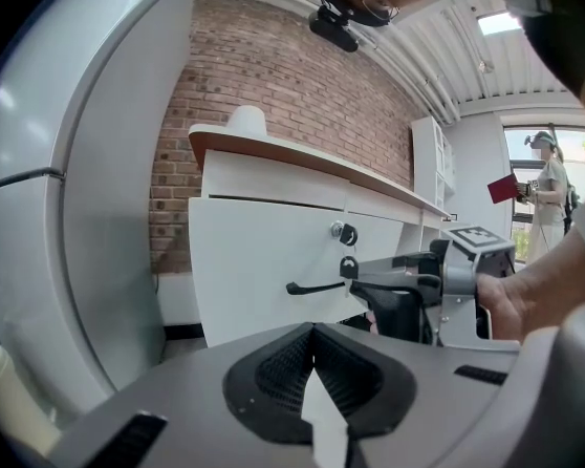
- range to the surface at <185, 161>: 0.658 m
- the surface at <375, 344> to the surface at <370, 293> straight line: 0.112 m
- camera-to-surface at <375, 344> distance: 0.061 m
